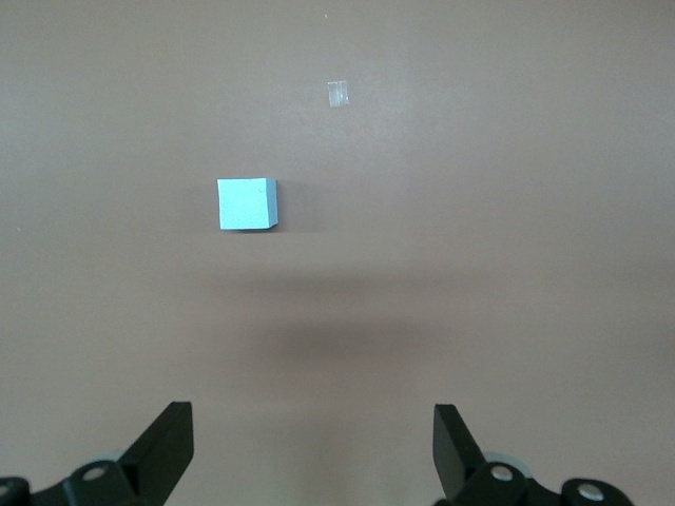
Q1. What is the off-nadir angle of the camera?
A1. Approx. 10 deg

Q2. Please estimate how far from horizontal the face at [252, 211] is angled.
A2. Approx. 3 deg

